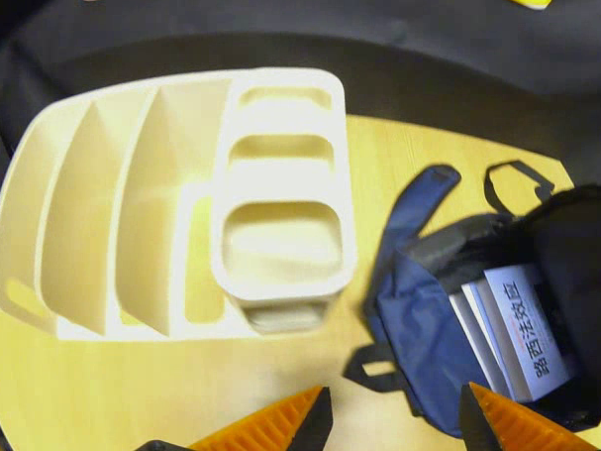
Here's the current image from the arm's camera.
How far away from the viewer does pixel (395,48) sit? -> It's 35.8 centimetres away.
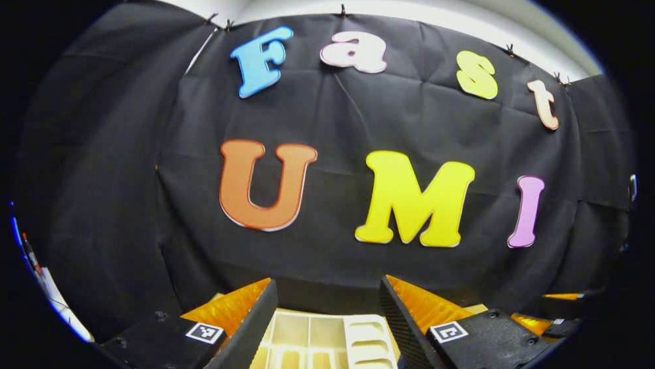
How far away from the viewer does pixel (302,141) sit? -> It's 56.0 centimetres away.
